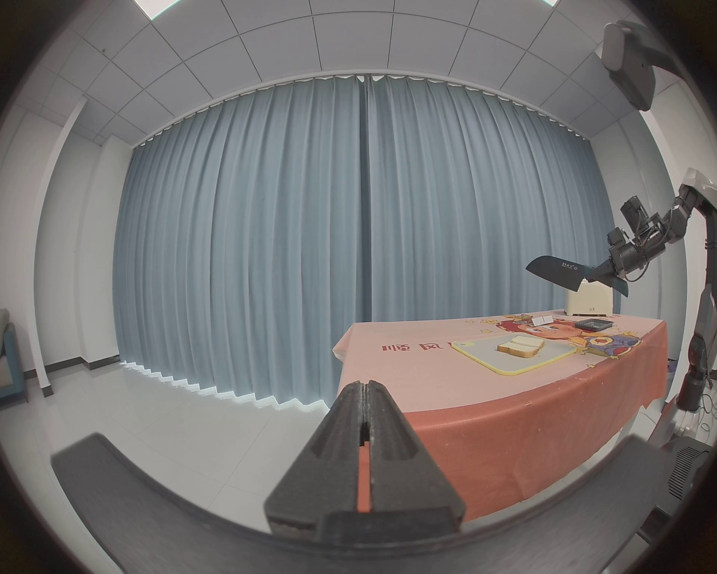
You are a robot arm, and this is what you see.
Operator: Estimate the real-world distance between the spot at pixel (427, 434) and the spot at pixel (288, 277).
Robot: 128.5 centimetres
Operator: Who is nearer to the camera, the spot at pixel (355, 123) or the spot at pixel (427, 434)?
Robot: the spot at pixel (427, 434)
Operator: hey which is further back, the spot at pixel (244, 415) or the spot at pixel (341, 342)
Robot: the spot at pixel (244, 415)
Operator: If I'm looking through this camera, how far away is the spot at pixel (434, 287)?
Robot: 124.0 centimetres
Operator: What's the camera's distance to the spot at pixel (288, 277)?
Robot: 130.4 centimetres
